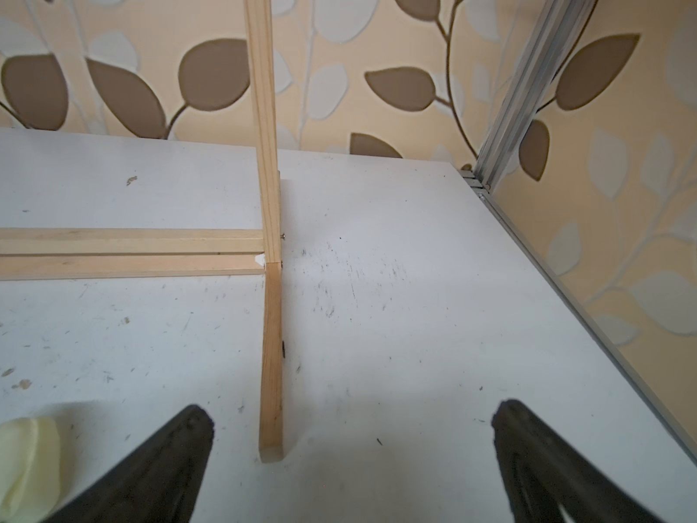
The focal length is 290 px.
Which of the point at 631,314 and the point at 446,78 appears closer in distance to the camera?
the point at 631,314

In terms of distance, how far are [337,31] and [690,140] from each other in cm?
36.6

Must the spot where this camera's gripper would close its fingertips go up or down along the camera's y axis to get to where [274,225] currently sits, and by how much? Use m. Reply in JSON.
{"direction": "up", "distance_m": 0.073}

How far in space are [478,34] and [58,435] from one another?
0.519m

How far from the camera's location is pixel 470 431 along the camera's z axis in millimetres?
191

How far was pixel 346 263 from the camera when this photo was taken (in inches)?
11.16

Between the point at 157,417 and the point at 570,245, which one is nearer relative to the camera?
the point at 157,417

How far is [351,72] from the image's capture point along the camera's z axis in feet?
1.238

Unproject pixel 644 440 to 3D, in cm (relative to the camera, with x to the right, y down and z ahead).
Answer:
(20.4, 11.5, 20.5)

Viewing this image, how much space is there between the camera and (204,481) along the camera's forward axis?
15.2cm

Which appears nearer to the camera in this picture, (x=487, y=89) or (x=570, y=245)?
(x=570, y=245)

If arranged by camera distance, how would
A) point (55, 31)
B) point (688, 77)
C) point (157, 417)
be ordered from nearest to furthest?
point (157, 417) < point (688, 77) < point (55, 31)

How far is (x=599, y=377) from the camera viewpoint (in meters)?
0.237

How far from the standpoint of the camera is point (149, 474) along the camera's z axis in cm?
7.1

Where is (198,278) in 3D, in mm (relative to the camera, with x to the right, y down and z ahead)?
(-125, 13, 243)

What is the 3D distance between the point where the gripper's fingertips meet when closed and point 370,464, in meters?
0.095

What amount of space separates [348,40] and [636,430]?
443 mm

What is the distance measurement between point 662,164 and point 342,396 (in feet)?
1.169

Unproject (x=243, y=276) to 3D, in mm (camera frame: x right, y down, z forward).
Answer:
(-91, 11, 252)

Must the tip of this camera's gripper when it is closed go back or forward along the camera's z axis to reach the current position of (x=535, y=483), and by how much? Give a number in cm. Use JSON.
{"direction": "back", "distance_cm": 1.7}

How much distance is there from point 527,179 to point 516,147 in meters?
0.052

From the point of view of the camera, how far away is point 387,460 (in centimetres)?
17.2

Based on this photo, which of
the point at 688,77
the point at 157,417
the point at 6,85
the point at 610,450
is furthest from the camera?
the point at 6,85

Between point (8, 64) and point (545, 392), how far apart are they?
0.619 m

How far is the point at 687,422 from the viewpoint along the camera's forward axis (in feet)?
0.849

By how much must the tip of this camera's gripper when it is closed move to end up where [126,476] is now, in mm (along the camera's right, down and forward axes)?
(-52, -2, -27)

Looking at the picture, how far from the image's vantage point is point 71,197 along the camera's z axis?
296 mm
